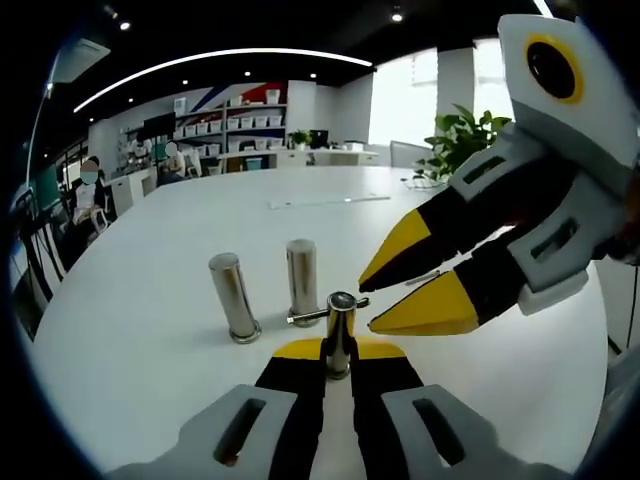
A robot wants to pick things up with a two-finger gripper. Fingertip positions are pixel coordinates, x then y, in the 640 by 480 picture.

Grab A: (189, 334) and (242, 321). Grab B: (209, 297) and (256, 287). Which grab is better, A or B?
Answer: B

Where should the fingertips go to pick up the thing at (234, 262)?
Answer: [[203, 289], [270, 307]]

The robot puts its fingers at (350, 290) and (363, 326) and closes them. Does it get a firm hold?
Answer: No

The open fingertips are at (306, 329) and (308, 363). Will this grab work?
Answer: Yes

